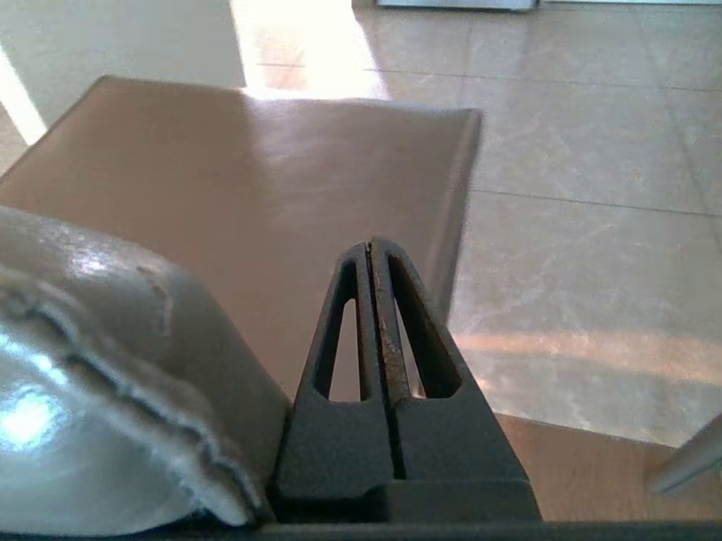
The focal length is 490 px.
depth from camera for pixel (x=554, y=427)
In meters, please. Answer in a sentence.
Seen from the camera, pixel (x=554, y=427) lies at a depth of 0.869 meters.
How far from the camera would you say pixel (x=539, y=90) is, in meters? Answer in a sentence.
Pixel (x=539, y=90) has a depth from the camera of 1.580 meters.
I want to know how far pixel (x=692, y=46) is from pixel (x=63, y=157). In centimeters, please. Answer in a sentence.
The actual distance between pixel (x=692, y=46) and pixel (x=63, y=157) is close to 203.9 centimeters.
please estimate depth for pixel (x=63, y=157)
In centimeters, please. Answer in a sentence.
From the viewpoint of this photo, pixel (x=63, y=157) is 36.5 centimeters away.
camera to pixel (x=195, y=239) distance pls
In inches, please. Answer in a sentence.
From the viewpoint of this photo, pixel (x=195, y=239) is 12.9 inches away.
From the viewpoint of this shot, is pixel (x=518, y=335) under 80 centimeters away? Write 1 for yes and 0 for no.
0
